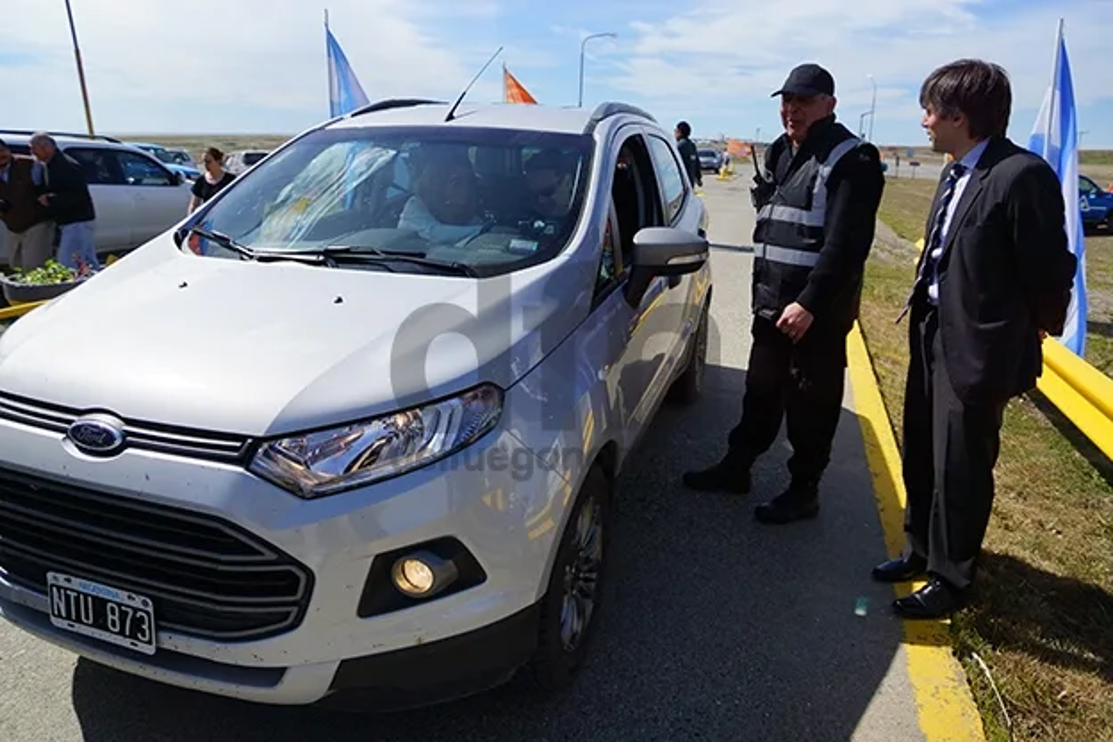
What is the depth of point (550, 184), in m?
3.108
